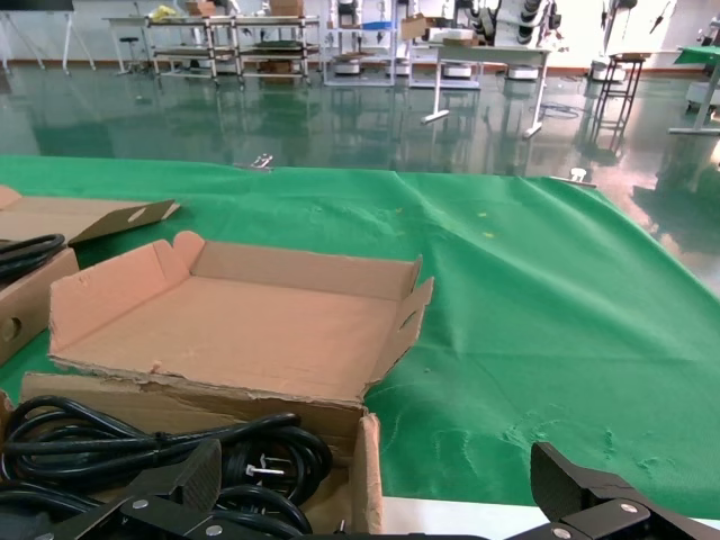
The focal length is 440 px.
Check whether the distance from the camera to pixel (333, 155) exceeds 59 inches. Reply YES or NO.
YES
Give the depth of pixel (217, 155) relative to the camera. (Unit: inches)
The z-distance from the camera to pixel (217, 155) is 110.3 inches.
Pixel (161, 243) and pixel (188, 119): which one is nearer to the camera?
Between pixel (161, 243) and pixel (188, 119), the lens is nearest to pixel (161, 243).
